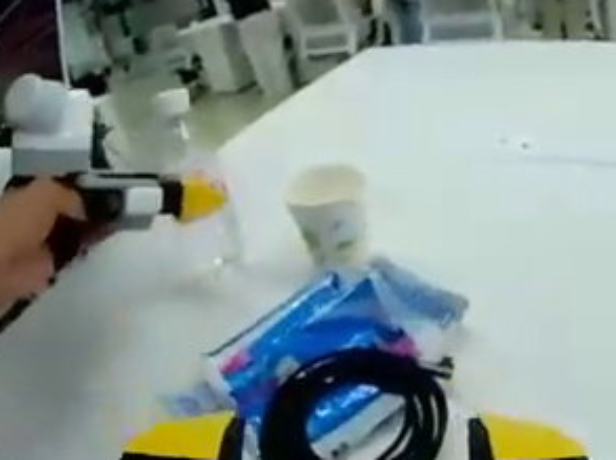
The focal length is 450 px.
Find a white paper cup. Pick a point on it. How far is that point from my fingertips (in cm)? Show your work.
Where the fingertips would meet: pixel (382, 389), depth: about 12.8 cm
White paper cup: pixel (326, 198), depth: about 36.4 cm
Forward = object depth - fingertip depth = 36.4 - 12.8 = 23.6 cm
Right of the fingertips: about -2.7 cm
Down from the fingertips: about -6.4 cm
Straight-line distance = sqrt(forward^2 + right^2 + down^2) = sqrt(23.6^2 + (-2.7)^2 + (-6.4)^2) = 24.6 cm
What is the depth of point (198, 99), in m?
4.25
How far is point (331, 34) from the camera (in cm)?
299.4
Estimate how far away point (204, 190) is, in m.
0.36
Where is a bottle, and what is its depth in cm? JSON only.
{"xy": [200, 253], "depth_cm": 48.6}
